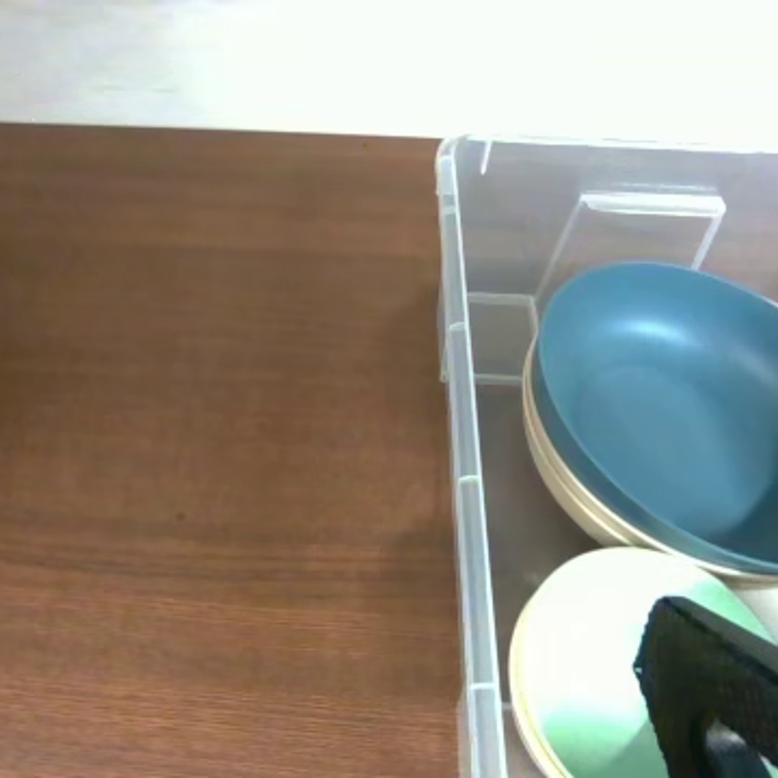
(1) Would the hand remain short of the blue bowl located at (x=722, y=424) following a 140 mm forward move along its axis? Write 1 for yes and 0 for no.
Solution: 1
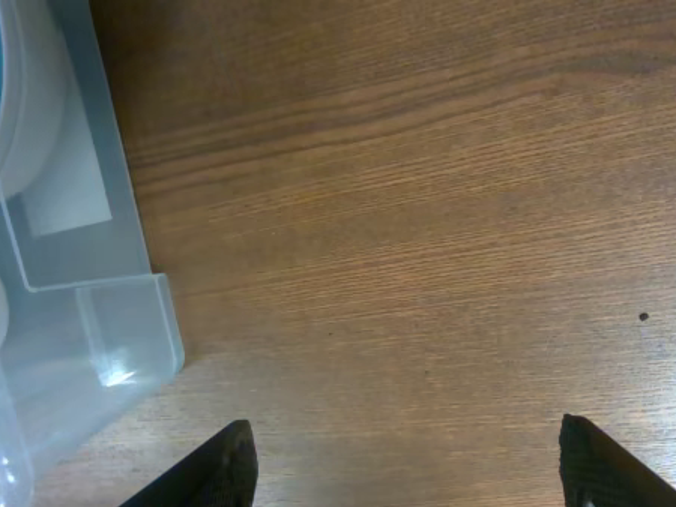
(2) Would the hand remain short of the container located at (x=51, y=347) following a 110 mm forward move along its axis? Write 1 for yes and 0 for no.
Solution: 1
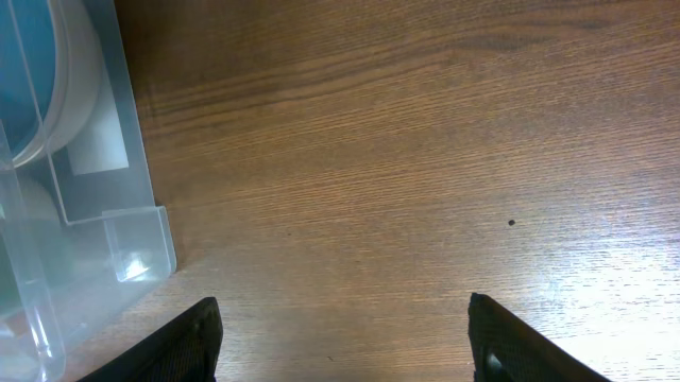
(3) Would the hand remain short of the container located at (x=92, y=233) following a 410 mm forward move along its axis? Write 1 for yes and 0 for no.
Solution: 0
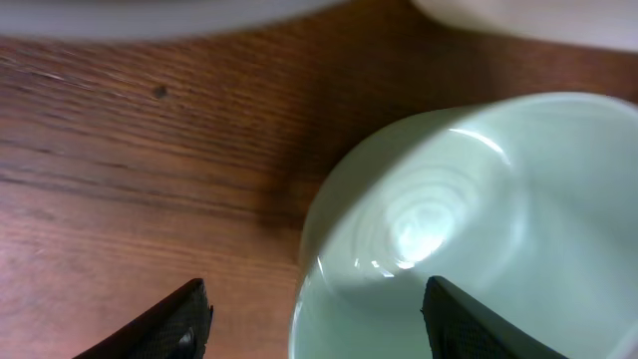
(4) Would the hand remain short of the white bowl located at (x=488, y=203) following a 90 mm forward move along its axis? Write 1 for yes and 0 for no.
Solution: 0
